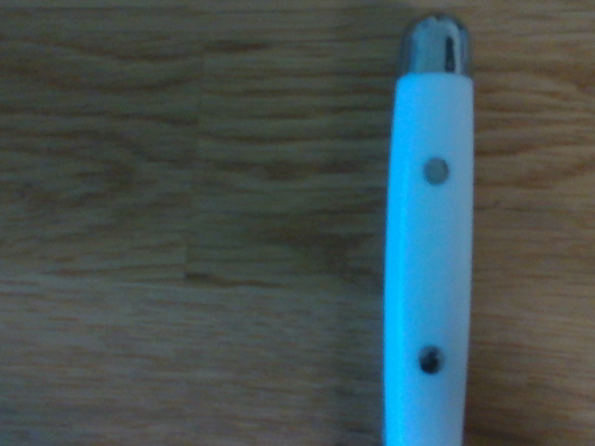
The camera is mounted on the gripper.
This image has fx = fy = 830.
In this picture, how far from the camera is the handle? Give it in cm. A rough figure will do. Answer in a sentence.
The camera is 14 centimeters from the handle.
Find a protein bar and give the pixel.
I can't tell, because I don't see any protein bar.
